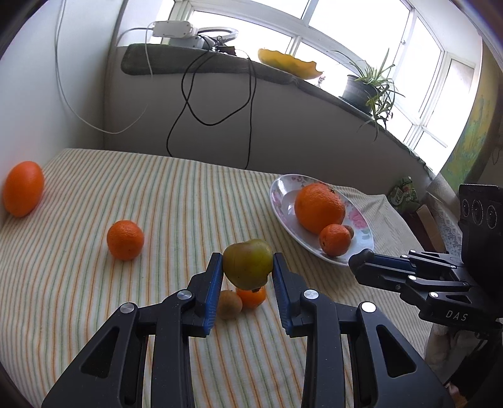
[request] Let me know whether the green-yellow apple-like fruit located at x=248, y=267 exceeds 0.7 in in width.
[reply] Yes.
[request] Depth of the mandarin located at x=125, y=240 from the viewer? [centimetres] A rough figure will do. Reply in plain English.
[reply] From where the picture was taken, the mandarin located at x=125, y=240 is about 14 cm away.
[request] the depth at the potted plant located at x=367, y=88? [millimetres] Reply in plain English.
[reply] The depth of the potted plant located at x=367, y=88 is 436 mm.
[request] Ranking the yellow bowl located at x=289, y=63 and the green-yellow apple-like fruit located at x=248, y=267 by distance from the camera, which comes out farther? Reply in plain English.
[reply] Depth comparison of the yellow bowl located at x=289, y=63 and the green-yellow apple-like fruit located at x=248, y=267: the farther is the yellow bowl.
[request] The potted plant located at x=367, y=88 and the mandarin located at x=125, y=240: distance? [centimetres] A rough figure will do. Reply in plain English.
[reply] The distance separating the potted plant located at x=367, y=88 and the mandarin located at x=125, y=240 is roughly 70 cm.
